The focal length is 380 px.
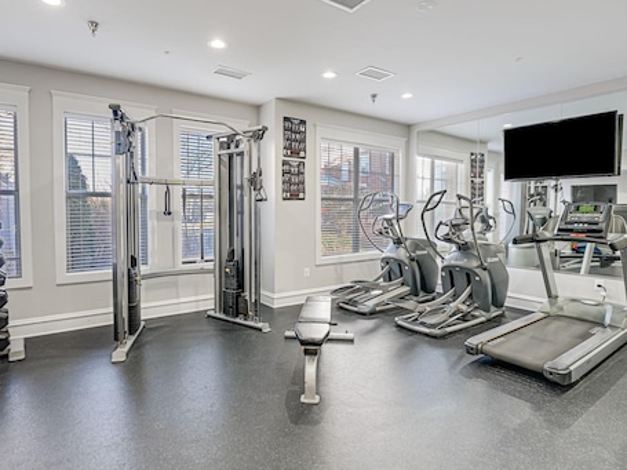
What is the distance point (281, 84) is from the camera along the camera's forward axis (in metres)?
4.70

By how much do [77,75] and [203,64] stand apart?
151cm

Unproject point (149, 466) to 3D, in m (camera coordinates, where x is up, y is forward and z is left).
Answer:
(-1.27, 2.06, 0.91)

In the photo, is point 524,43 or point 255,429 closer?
point 255,429

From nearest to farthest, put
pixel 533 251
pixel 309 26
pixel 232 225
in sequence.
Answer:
pixel 309 26 → pixel 232 225 → pixel 533 251

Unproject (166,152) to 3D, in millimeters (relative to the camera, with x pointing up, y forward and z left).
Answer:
(1069, 4775, 1917)

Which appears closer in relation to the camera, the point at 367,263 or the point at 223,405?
the point at 223,405

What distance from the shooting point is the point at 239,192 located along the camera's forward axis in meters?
4.70

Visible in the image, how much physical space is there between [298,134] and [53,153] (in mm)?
3093

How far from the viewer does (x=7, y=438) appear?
2.28m

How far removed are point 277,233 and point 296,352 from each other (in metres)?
2.04

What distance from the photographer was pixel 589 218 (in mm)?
3934

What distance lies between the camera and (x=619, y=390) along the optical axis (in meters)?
3.08

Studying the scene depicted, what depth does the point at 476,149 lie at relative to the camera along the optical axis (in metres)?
6.30

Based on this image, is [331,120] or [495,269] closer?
[495,269]

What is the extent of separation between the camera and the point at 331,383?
122 inches

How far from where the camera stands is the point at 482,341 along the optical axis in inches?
143

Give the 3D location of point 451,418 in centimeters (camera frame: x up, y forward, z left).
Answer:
(-125, 264, -93)

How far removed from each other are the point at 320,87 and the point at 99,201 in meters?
3.08

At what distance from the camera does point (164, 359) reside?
11.6ft

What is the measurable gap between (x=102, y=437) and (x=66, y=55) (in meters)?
3.58

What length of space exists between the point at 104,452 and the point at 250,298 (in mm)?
2504

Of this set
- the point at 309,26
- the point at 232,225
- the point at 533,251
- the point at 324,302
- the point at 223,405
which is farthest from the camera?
the point at 533,251
